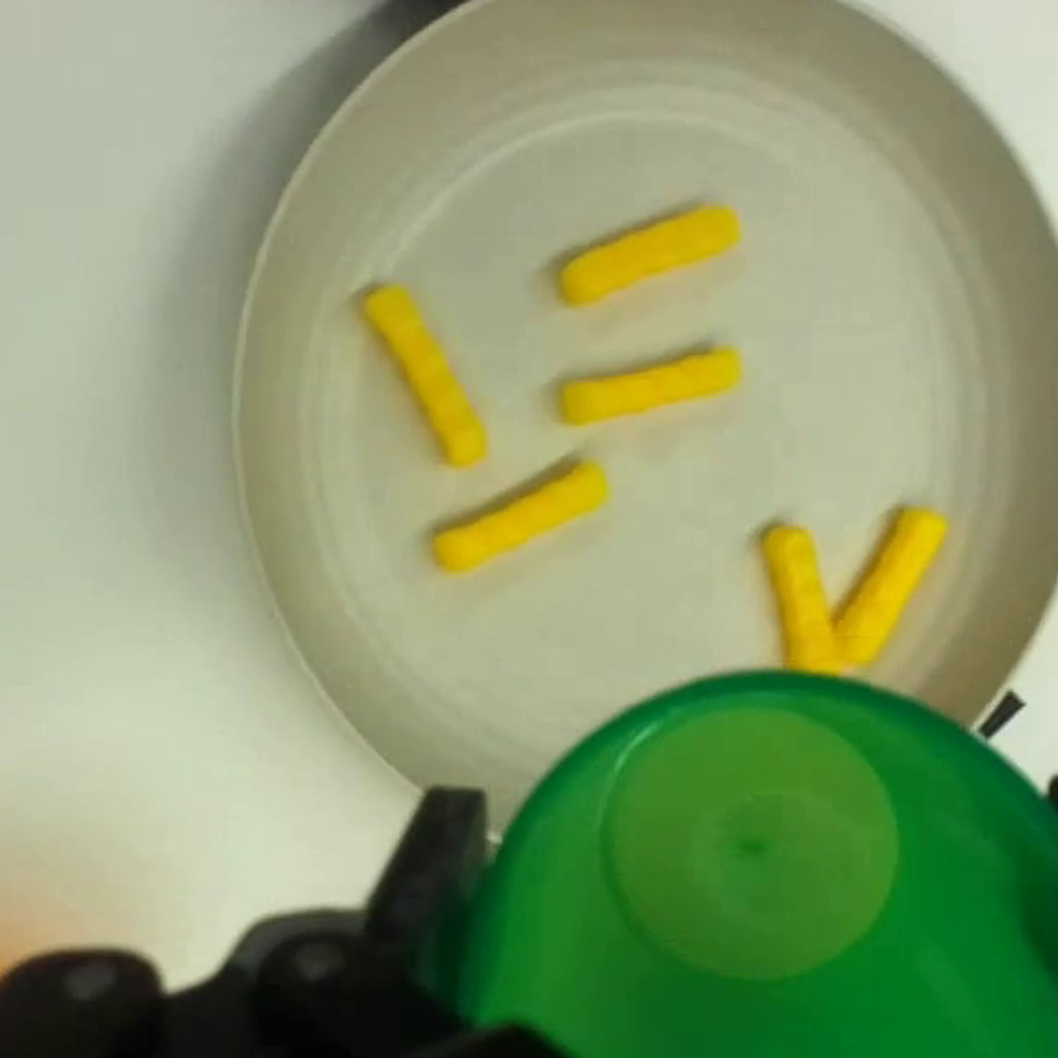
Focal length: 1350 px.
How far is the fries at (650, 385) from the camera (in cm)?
39.6
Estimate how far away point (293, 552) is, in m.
0.368
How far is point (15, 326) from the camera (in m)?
0.363
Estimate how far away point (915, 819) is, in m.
0.143
